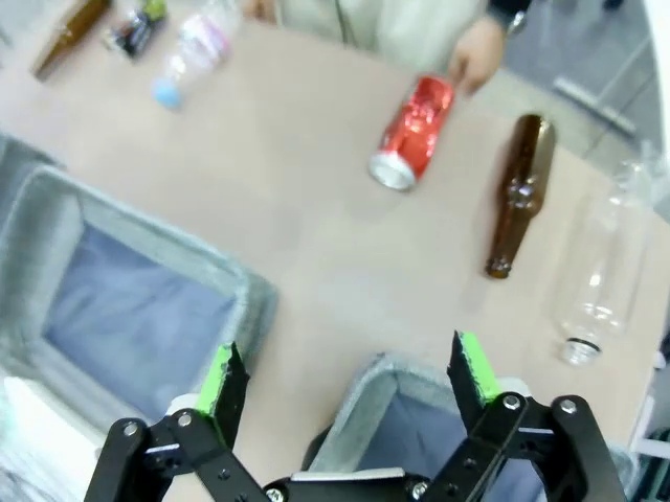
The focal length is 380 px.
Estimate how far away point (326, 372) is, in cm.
35.8
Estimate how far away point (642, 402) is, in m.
0.336
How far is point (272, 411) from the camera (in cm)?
34.9
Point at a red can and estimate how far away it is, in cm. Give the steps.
Position in the image: (399, 164)
Opposite edges: (392, 121), (436, 143)
Size in pixels = √((436 − 392)² + (143 − 121)²) = 49 px
True size ≈ 5.0 cm
Depth = focal length × true size / size in pixels = 380 × 5.0 / 49 = 38.8 cm
